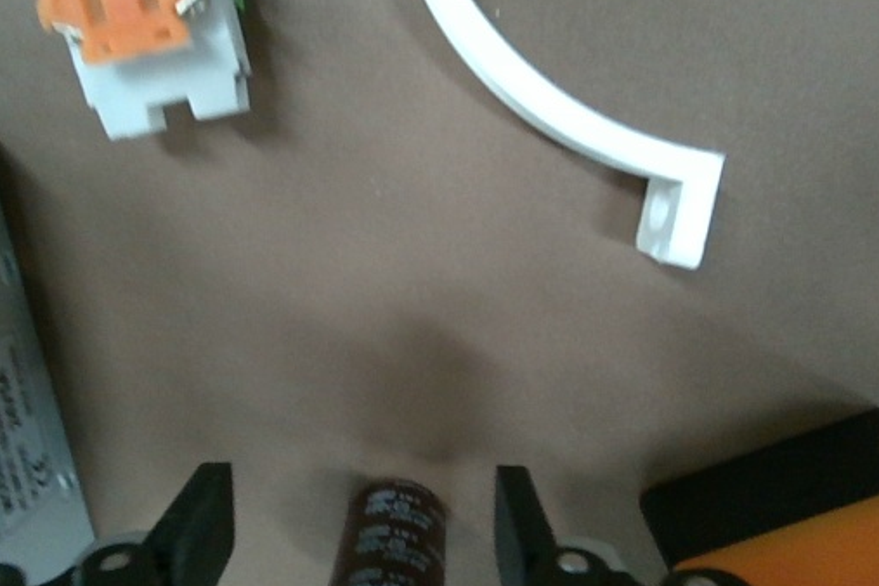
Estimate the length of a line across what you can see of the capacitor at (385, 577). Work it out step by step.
Actual size ~ 2.6 cm
Edges: (333, 577), (444, 577)
Apparent size = 444 - 333 = 111 px
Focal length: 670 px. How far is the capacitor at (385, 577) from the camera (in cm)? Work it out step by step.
Depth = focal length * actual size / apparent size = 670 * 2.6 / 111 = 15.7 cm
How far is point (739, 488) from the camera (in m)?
0.17
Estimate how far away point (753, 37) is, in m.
0.15
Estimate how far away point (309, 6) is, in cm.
16.0
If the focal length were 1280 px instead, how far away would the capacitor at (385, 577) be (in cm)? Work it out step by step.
Depth = focal length * actual size / apparent size = 1280 * 2.6 / 111 = 30.0 cm
